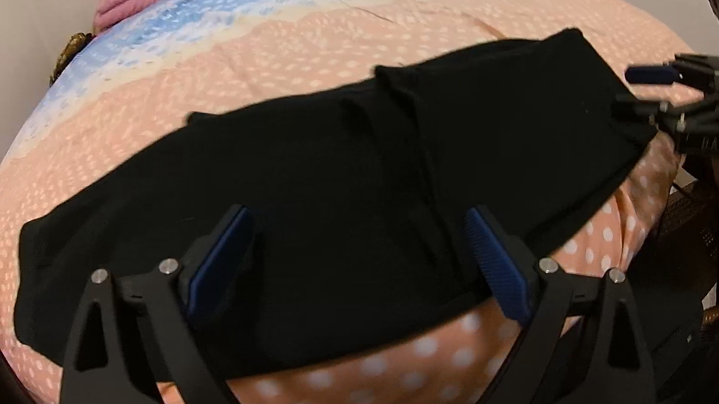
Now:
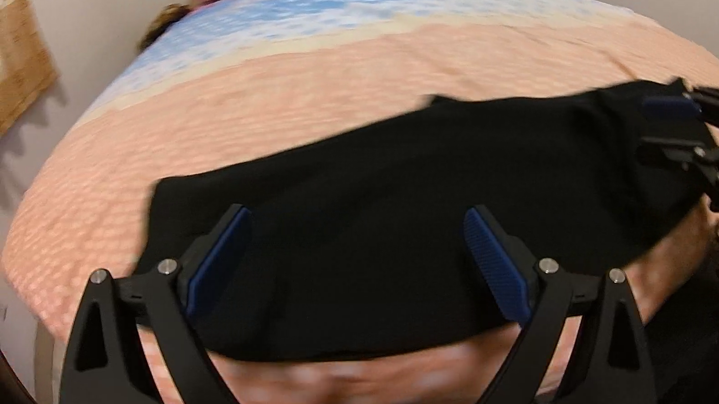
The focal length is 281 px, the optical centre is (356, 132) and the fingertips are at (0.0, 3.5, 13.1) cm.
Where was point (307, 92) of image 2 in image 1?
[133, 121]
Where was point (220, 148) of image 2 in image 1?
[67, 188]
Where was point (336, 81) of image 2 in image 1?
[157, 105]
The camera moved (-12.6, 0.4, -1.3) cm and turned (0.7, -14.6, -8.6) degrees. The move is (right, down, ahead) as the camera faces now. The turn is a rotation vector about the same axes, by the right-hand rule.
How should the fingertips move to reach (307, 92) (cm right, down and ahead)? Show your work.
Match in image 1: (133, 121)
Lens distortion: too large to triangulate
Depth by eye ≈ 31.2 cm
Right of the camera = (x − centre x) × depth / focal length = (307 − 356) × 31.2 / 281 = -5.4 cm
Down from the camera = (y − centre y) × depth / focal length = (92 − 132) × 31.2 / 281 = -4.4 cm
Offset = (right, down, depth) − fingertips = (-5.4, -4.4, 31.2) − (0.0, 3.5, 13.1) = (-5.4, -7.9, 18.1) cm
Would the fingertips close on that exact spot? no
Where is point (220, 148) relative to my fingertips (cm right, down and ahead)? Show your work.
Match in image 1: (67, 188)
Lens distortion: too large to triangulate
Depth by eye ≈ 25.7 cm
Right of the camera ≈ -13.6 cm
Down from the camera ≈ 1.7 cm
Offset = (right, down, depth) − fingertips = (-13.6, 1.7, 25.7) − (0.0, 3.5, 13.1) = (-13.6, -1.8, 12.6) cm
Would the fingertips close on that exact spot? no
